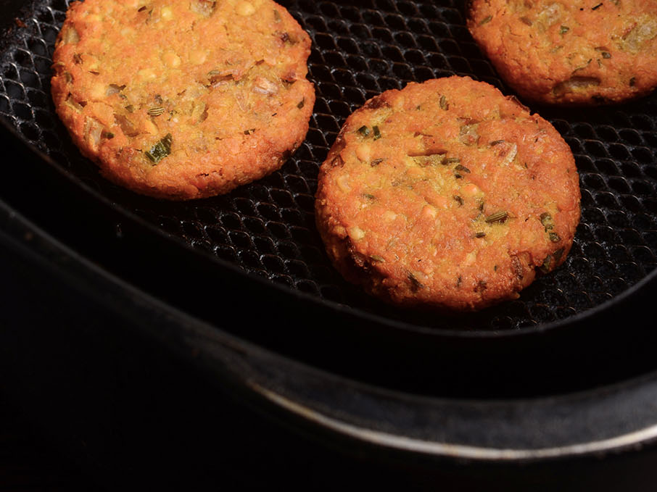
(1) Find the true width of the lentil fritter at pixel x=447, y=196. Tell me briefly.
Solution: Close to 61mm.
(2) Estimate the camera's range to the lentil fritter at pixel x=447, y=196. Tell me briefly.
Solution: About 373mm from the camera.
(3) Could you tell me how far apart the lentil fritter at pixel x=447, y=196 and the round patty at pixel x=183, y=82 really are? Tell me briefly.
Solution: Around 71mm, point to point.
